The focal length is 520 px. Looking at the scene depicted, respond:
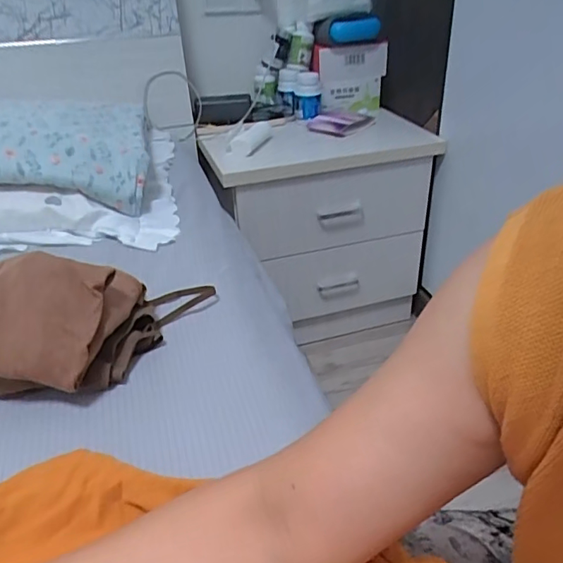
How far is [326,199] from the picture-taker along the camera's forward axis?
1071mm

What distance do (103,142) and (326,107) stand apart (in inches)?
23.16

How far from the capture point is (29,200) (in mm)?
749

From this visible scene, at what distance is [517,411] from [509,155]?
1.05m

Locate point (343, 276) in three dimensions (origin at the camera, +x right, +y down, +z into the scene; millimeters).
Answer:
(143, -11, 1203)

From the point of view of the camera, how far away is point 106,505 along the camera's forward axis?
381 mm

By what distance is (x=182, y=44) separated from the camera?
43.38 inches

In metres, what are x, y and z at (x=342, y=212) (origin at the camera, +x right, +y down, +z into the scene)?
(0.129, -0.146, 1.101)

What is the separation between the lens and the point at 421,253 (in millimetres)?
1249

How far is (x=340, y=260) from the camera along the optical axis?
1.17 metres

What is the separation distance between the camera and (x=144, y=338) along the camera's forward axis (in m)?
0.54

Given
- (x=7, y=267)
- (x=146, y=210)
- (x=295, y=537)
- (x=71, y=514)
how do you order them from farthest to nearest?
1. (x=146, y=210)
2. (x=7, y=267)
3. (x=71, y=514)
4. (x=295, y=537)

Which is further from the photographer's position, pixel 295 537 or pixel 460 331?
pixel 295 537

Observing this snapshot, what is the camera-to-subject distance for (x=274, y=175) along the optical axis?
1.01m

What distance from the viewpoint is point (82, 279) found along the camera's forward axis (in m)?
0.49

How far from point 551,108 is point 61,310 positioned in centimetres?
109.7

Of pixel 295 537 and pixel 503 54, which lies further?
pixel 503 54

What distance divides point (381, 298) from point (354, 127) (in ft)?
1.35

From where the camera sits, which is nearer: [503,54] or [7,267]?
[7,267]

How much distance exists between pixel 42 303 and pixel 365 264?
84.2 cm

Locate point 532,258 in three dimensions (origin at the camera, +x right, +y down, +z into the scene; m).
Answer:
(0.117, -0.011, 0.242)

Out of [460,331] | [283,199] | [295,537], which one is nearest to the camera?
[460,331]

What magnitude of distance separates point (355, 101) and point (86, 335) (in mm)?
992
